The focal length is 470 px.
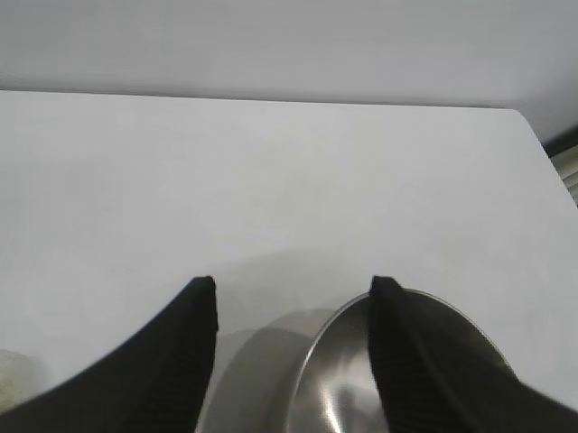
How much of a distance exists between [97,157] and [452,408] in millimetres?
338

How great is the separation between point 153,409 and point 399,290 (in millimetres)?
60

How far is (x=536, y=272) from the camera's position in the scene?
1.787ft

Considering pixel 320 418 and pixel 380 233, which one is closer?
pixel 320 418

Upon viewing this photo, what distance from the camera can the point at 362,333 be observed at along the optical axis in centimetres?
34.3

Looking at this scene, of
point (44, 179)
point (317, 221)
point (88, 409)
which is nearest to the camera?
point (88, 409)

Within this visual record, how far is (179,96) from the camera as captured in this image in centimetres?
43.5

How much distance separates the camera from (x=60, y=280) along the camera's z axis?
298 mm

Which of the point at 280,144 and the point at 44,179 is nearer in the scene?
the point at 44,179

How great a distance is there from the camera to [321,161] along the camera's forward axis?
0.475 metres

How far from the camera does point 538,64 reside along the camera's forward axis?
0.626m

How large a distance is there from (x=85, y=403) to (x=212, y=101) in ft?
1.300

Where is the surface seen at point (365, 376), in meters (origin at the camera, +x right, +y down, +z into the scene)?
(0.054, 0.132, 0.359)

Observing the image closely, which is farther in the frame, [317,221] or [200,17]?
[317,221]

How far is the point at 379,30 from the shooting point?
1.460 feet

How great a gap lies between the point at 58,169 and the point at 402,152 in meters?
0.360

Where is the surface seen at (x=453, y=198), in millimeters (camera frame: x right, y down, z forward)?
(183, -6, 540)

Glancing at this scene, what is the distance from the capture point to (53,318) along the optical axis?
28.7cm

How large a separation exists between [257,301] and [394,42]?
0.291 m

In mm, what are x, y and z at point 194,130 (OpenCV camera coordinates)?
(-89, -65, 413)

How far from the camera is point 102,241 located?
324 mm

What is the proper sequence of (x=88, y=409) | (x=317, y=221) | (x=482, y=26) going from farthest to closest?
1. (x=482, y=26)
2. (x=317, y=221)
3. (x=88, y=409)

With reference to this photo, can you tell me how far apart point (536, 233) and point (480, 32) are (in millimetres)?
256
